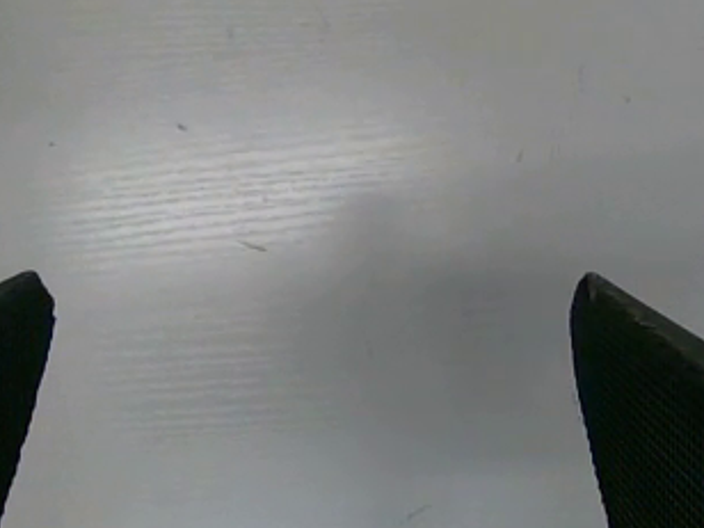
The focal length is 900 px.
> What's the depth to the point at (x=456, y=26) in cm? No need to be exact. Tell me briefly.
37 cm from the camera.
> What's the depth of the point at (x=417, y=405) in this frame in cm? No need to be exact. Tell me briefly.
Looks like 37 cm.
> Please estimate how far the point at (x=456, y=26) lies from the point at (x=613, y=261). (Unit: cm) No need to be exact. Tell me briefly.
About 12 cm.
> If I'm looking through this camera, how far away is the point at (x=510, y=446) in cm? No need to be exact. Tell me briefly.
37 cm or so.
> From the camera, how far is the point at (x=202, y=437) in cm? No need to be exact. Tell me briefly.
Close to 38 cm.
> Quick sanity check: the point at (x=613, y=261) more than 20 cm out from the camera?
Yes
